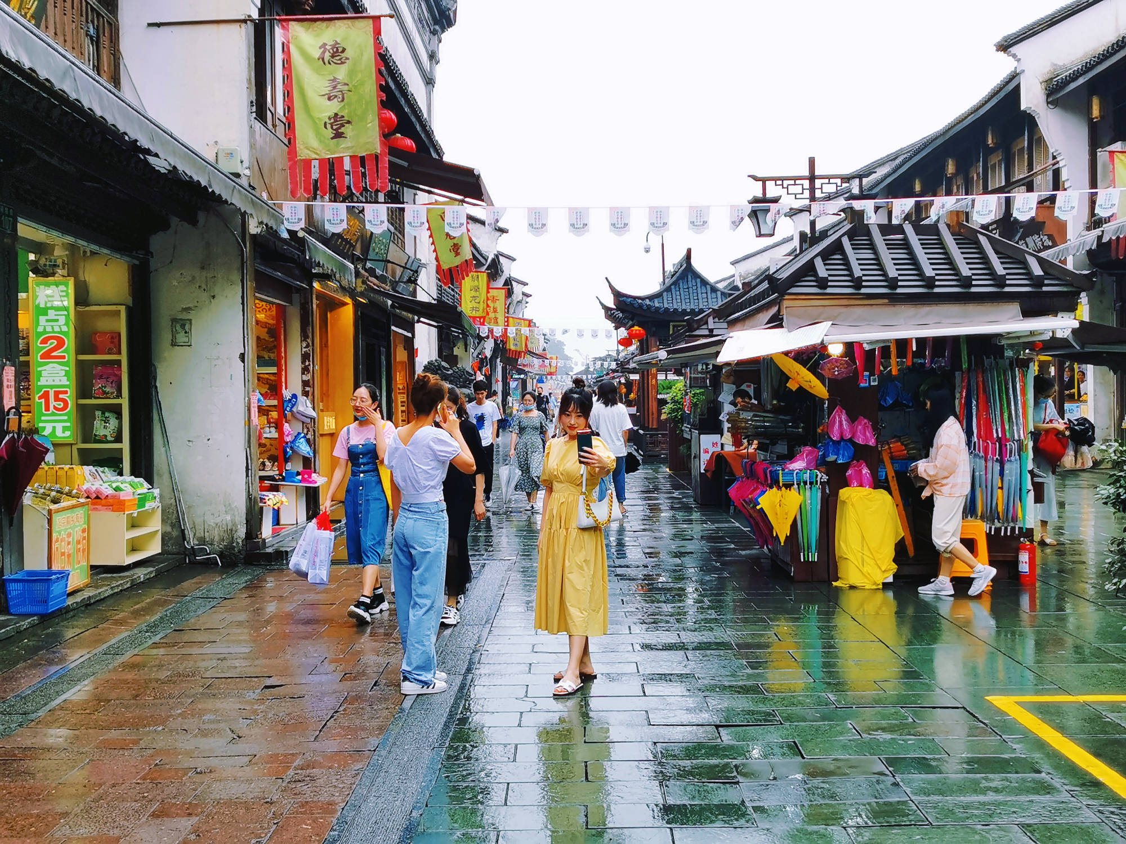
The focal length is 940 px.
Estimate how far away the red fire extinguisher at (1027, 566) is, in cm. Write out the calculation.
Opposite edges: (1027, 541), (1027, 585)
Physical size ≈ 38.8 cm
Size in pixels = 585 - 541 = 44 px
Depth = focal length * physical size / size in pixels = 940 * 38.8 / 44 = 828.9 cm
